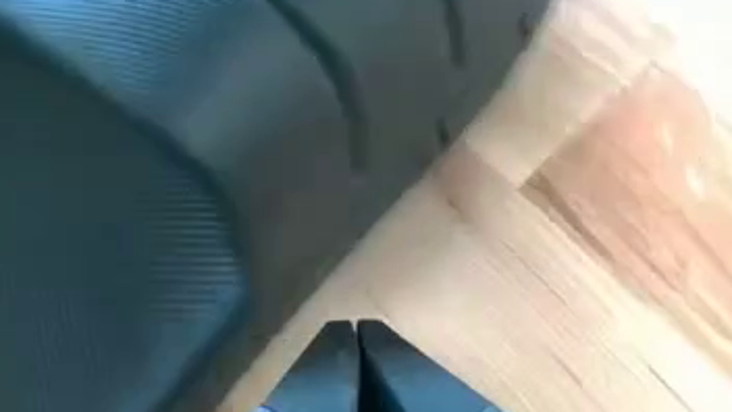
pixel (593, 115) camera distance:
14 cm
real distance pixel (639, 279) to pixel (637, 36):
5 cm
depth of pixel (614, 115):
14 cm
pixel (614, 115) / pixel (664, 204) distance:
2 cm
pixel (639, 279) camera range:
13 cm
pixel (708, 55) observed depth:
14 cm
